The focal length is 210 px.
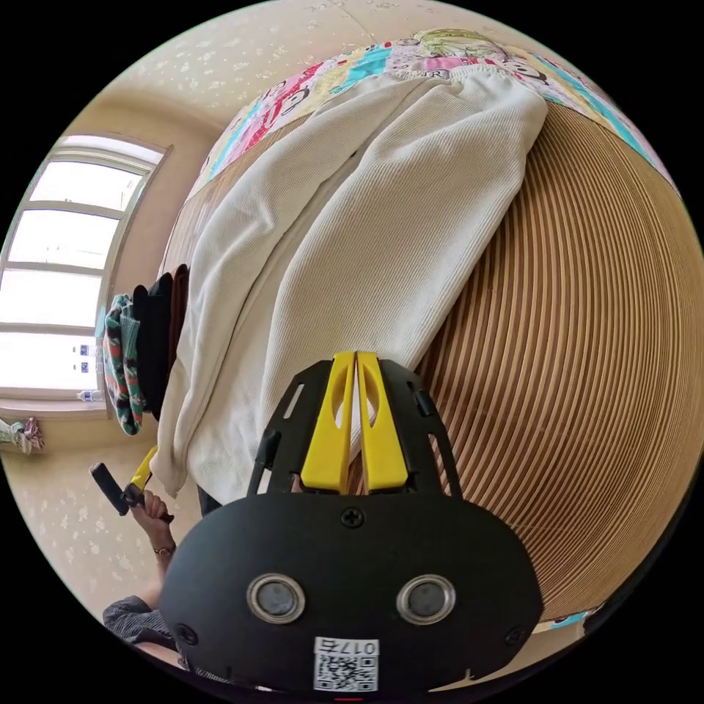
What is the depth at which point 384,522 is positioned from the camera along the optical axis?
0.043 m
